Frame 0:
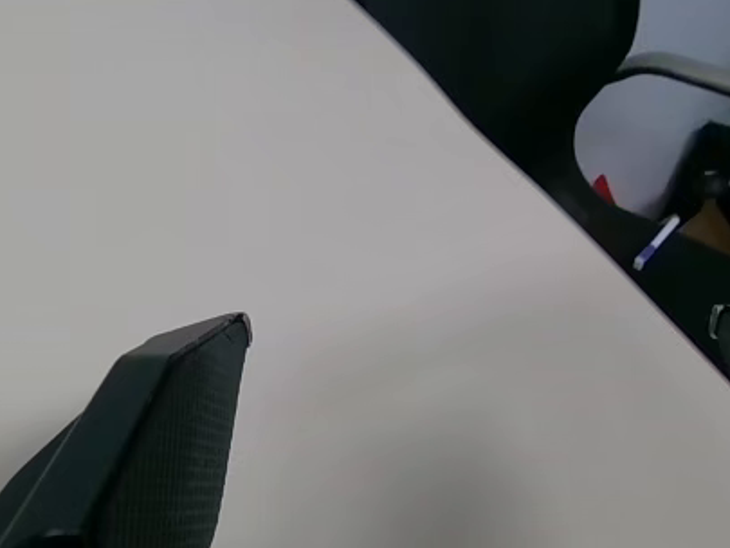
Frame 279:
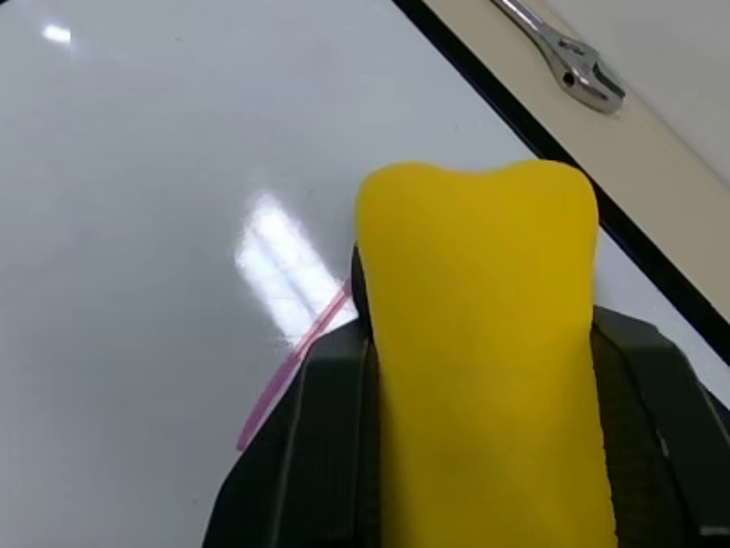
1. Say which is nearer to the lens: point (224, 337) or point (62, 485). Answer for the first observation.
point (62, 485)
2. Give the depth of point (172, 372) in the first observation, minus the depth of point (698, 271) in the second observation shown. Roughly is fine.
-5 cm
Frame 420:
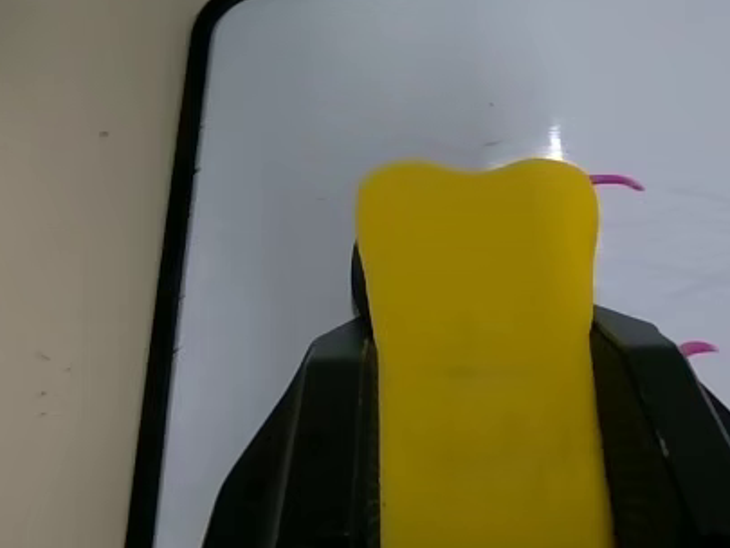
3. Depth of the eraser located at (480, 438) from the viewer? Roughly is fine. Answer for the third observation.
approx. 8 cm
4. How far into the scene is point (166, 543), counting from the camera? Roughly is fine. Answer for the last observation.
approx. 11 cm
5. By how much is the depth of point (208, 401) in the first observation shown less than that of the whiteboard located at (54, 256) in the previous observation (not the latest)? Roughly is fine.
4 cm
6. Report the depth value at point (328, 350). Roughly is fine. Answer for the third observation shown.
approx. 9 cm
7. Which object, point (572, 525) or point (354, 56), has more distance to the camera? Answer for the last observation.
point (354, 56)
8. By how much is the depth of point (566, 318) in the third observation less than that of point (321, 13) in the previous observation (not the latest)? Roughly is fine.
5 cm
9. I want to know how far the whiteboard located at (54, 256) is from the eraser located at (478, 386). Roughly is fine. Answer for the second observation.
approx. 8 cm
